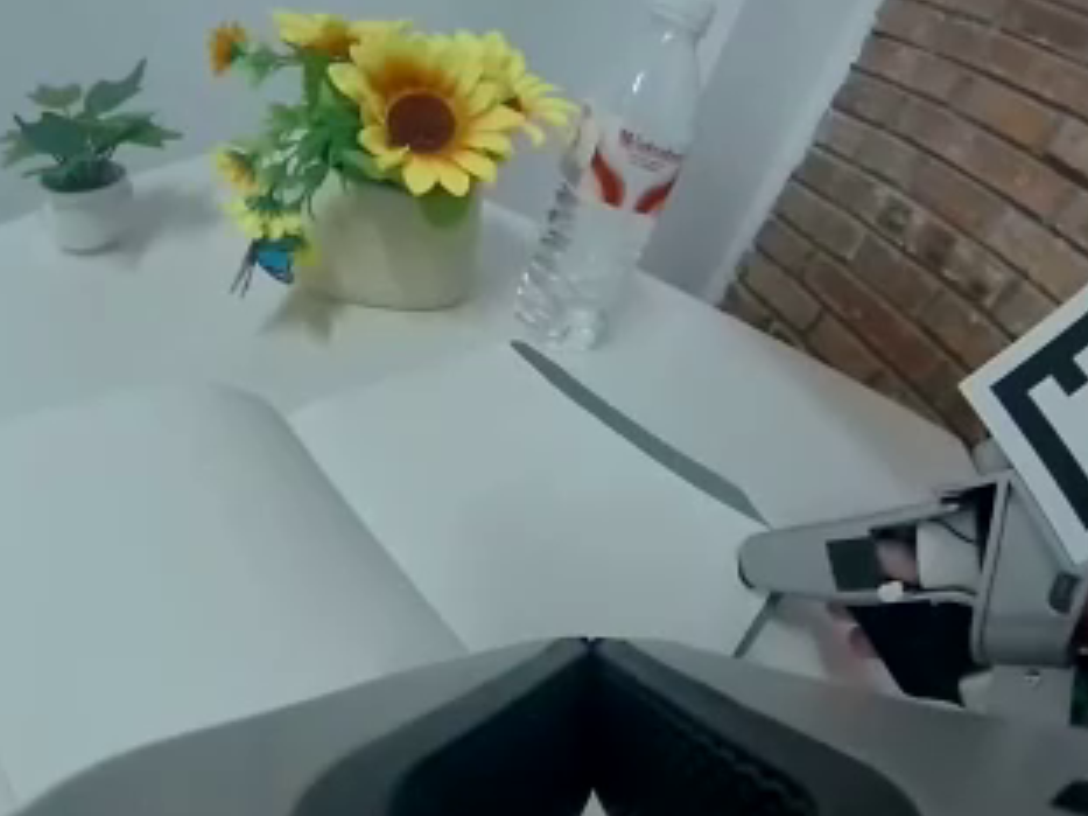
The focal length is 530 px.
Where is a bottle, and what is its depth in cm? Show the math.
Position in the image: (620, 169)
Opposite edges: (572, 147), (668, 189)
Size in pixels = √((668 - 572)² + (189 - 147)²) = 105 px
True size ≈ 5.8 cm
Distance from the camera = focal length × true size / size in pixels = 530 × 5.8 / 105 = 29.3 cm
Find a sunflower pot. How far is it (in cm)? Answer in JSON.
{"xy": [393, 250], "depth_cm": 28.8}
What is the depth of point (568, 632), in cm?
19.2
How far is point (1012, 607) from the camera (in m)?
0.121
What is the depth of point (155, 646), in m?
0.129
